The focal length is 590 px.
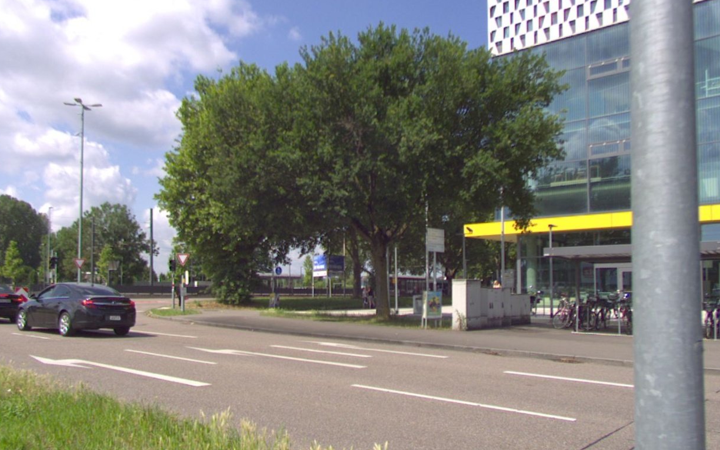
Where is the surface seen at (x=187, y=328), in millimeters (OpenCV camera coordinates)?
(-6329, 3701, 21006)

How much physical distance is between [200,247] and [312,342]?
26.4 metres

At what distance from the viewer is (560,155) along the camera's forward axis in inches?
852

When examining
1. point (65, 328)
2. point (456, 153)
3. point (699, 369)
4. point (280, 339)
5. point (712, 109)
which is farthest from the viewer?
point (456, 153)

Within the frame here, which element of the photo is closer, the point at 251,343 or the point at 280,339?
the point at 251,343

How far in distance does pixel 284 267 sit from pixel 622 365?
116 ft

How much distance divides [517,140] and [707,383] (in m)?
10.6

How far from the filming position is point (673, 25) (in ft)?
6.11

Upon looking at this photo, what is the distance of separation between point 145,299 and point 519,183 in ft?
152

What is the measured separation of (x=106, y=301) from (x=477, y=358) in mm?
9573

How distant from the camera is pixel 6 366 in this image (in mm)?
9136

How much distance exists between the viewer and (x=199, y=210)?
3999cm

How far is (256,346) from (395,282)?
65.4 m

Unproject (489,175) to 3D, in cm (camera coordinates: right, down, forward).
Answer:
(406, -149, 1902)

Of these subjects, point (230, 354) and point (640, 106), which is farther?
point (230, 354)

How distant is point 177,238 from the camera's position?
4117 cm

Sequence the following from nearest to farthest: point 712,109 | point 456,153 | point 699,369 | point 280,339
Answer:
1. point 712,109
2. point 699,369
3. point 280,339
4. point 456,153

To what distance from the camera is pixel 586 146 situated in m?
33.9

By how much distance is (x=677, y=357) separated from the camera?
43.5 feet

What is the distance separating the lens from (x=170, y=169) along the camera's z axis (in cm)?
4026

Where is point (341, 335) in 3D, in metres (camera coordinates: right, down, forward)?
(-0.59, 3.30, 17.87)

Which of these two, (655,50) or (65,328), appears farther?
(65,328)

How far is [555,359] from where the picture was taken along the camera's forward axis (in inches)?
530
